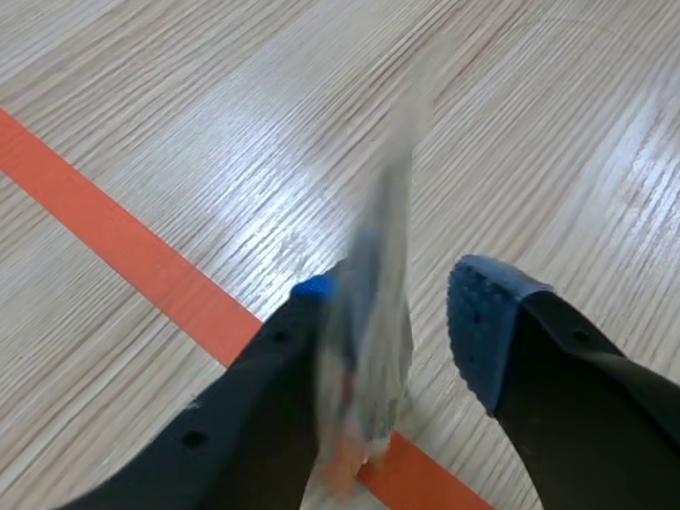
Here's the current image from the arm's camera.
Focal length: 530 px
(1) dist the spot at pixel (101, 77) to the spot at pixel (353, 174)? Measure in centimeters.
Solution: 13.3
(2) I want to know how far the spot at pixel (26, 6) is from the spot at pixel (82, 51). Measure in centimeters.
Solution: 5.1
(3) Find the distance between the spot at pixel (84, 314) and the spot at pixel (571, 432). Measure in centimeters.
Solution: 17.3
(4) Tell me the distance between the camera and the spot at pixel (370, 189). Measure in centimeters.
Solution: 21.8
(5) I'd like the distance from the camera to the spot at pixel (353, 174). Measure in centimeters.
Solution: 22.3
